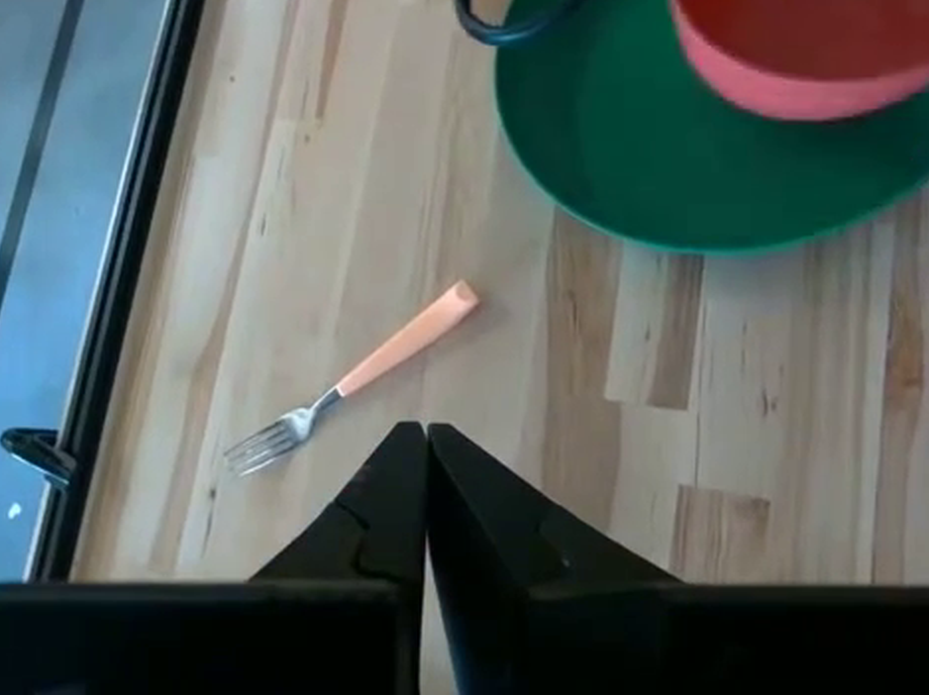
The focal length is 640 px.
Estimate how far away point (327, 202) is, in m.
0.467
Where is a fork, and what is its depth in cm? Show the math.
Pixel: (288, 430)
Edges: (231, 471), (474, 294)
Span in pixels = √((474 - 231)² + (471 - 294)²) = 301 px
Physical span ≈ 21.0 cm
Distance = focal length × physical span / span in pixels = 640 × 21.0 / 301 = 44.7 cm
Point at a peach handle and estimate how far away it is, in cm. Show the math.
Pixel: (452, 307)
Edges: (345, 395), (472, 290)
Span in pixels = √((472 - 345)² + (395 - 290)²) = 165 px
Physical span ≈ 10.9 cm
Distance = focal length × physical span / span in pixels = 640 × 10.9 / 165 = 42.3 cm
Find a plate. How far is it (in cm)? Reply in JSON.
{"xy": [694, 177], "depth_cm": 37.0}
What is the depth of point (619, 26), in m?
0.408
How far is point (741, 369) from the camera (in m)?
0.348
